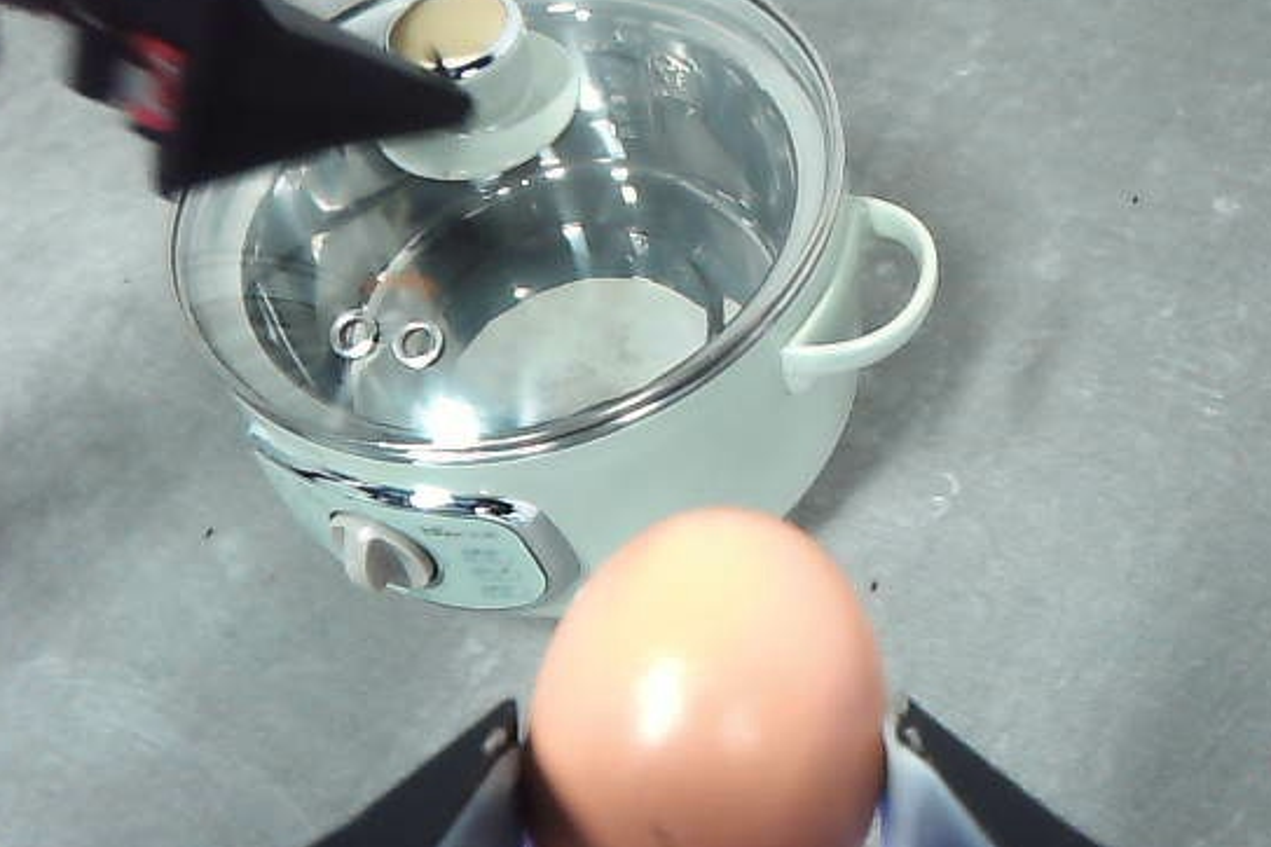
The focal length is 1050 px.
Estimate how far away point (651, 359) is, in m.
0.481
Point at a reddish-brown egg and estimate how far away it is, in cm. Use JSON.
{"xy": [708, 749], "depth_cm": 10.6}
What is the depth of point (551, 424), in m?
0.321
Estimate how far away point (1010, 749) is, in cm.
39.2
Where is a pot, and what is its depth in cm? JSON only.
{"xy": [712, 457], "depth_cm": 35.3}
